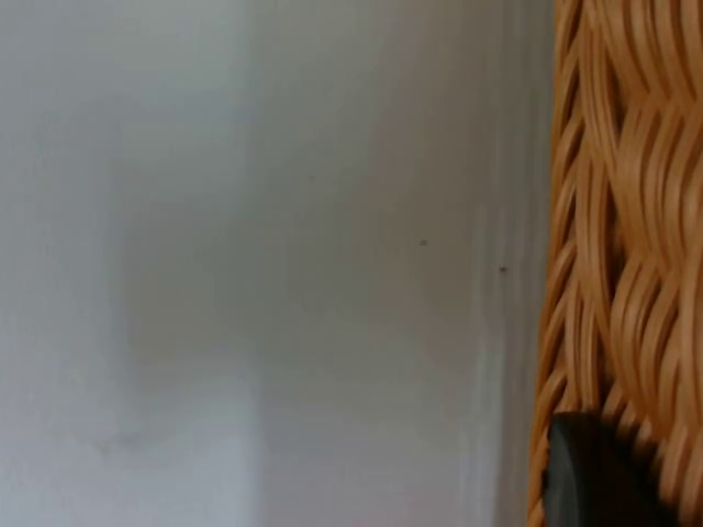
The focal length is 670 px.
Q: From this vantage point, how far off is the wicker weave at (x=620, y=220)? Report lengths in millimeters. A rough figure will do.
A: Roughly 102 mm.
Q: Tell me the depth offset from the spot at (x=231, y=126) to the spot at (x=437, y=334). Report lengths in millimeters. A rough figure will do.
A: Roughly 24 mm.
Q: Tell me how far it is between the wicker weave at (x=620, y=220) and the spot at (x=437, y=334). Report lengths in millimeters. A rough figure will do.
A: Roughly 52 mm.
Q: I'm trying to figure out if the spot at (x=62, y=342) or the spot at (x=457, y=161) is closer to the camera. Which?
A: The spot at (x=62, y=342).
Q: Straight-line distance, the spot at (x=231, y=126) to the spot at (x=457, y=161)? Report lengths in millimeters. A rough figure will do.
A: Roughly 46 mm.
Q: What's the z-distance of the spot at (x=361, y=374) from the camera? Report lengths in millimeters. A rough figure will do.
A: Roughly 140 mm.
Q: For this image, determine the depth of the spot at (x=271, y=88). Report lengths in millimeters. A rough figure will do.
A: Roughly 121 mm.
Q: i need the depth for the spot at (x=388, y=258)
Report lengths in millimeters. A rough figure will do.
A: Roughly 137 mm.
